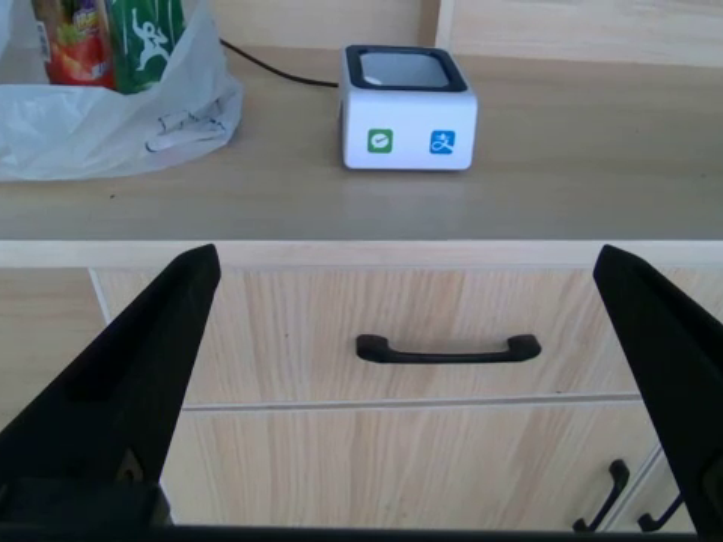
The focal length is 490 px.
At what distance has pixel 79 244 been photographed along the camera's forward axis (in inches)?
10.45

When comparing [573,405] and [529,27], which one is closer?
[573,405]

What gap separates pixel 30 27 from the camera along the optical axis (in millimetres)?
450

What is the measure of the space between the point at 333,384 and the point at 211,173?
6.82 inches

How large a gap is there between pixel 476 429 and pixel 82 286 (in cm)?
31.0

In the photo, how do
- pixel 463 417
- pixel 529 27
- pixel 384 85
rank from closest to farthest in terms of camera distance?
pixel 384 85 < pixel 463 417 < pixel 529 27

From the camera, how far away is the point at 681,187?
1.215 ft

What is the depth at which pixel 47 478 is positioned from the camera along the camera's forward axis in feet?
0.212

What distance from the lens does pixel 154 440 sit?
88mm

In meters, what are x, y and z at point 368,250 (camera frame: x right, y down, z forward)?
(0.004, -0.011, 0.283)

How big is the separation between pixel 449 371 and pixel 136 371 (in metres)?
0.300

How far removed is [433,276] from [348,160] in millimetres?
107

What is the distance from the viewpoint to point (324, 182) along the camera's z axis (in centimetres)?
34.1

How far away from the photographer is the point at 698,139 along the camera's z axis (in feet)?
1.510

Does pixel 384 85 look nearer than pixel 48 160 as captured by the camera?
No

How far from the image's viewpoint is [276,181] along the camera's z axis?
0.339m

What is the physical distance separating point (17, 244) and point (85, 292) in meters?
0.044

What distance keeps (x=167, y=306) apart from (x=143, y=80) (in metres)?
0.360

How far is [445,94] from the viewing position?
340mm

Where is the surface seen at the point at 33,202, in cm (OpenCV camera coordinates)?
(-19.7, -4.1, 29.8)

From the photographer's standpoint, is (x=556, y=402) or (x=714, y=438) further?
(x=556, y=402)

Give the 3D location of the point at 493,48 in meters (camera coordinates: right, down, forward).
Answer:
(0.195, -0.327, 0.717)

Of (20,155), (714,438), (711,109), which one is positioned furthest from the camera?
(711,109)
